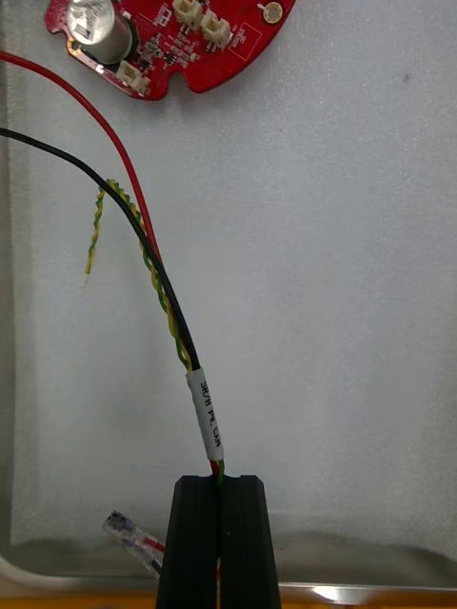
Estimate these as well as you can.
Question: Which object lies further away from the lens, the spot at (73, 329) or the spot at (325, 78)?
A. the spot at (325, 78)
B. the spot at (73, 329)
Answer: B. the spot at (73, 329)

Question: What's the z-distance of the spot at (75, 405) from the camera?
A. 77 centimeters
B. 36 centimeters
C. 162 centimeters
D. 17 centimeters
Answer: D. 17 centimeters

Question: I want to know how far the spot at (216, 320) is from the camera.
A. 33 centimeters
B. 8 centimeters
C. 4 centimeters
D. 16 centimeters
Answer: D. 16 centimeters

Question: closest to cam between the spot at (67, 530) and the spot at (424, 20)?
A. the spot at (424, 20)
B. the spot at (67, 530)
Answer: A. the spot at (424, 20)

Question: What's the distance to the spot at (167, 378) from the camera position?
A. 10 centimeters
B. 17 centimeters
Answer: B. 17 centimeters

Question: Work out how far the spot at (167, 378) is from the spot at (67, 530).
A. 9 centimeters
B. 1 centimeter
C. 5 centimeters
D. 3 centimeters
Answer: A. 9 centimeters

